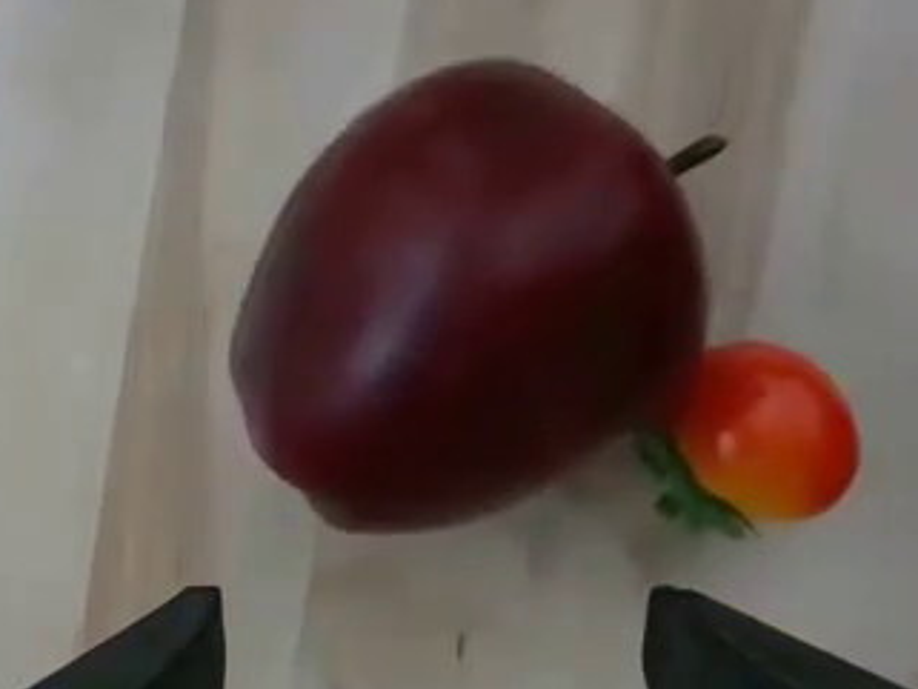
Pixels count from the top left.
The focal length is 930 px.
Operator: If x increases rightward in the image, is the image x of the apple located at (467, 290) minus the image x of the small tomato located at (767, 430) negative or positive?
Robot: negative
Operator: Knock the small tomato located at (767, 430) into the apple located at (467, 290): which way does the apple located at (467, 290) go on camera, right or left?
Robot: left
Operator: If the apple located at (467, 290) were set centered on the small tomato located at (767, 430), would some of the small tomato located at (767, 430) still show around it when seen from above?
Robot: no
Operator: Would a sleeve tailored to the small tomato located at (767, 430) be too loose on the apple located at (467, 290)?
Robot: no
